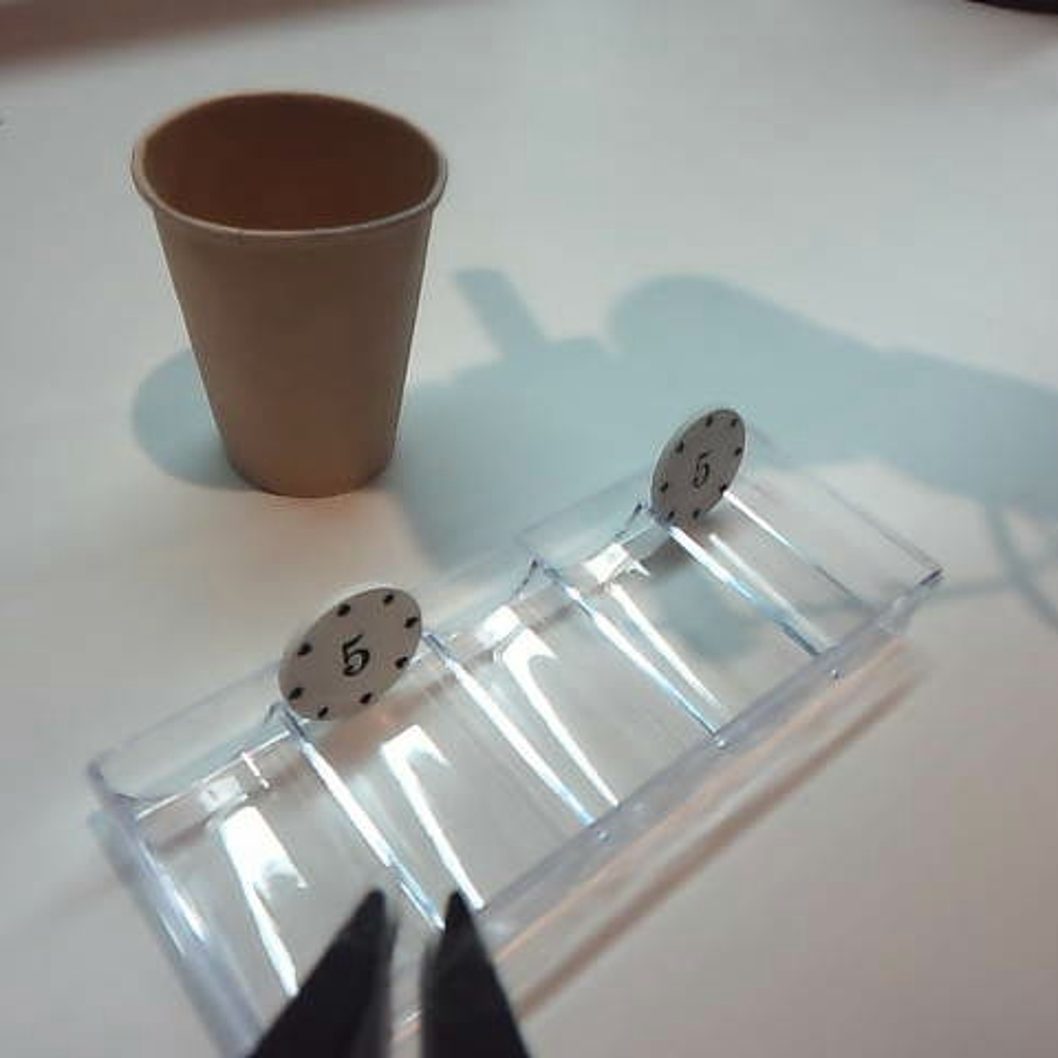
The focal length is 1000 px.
Please, the length of the cup? Answer in a sentence.
Answer: The longest side of the cup is approximately 10.4 centimeters.
Determine whether the cup is narrower than 2.9 centimeters. (yes/no)
Answer: no
i need the depth for the cup
Answer in a sentence.
Answer: As far as I can tell, the cup is 28.5 centimeters from the camera.
